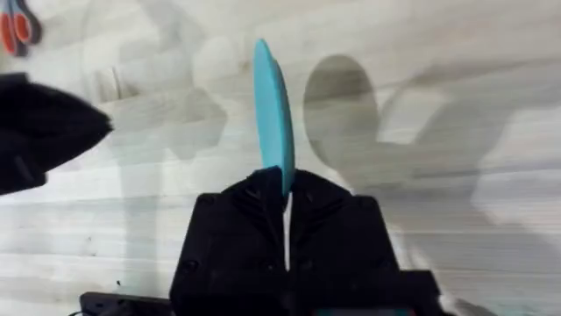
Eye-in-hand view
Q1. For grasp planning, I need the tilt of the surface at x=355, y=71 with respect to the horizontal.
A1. around 0 degrees

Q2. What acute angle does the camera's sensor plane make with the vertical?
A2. around 66 degrees

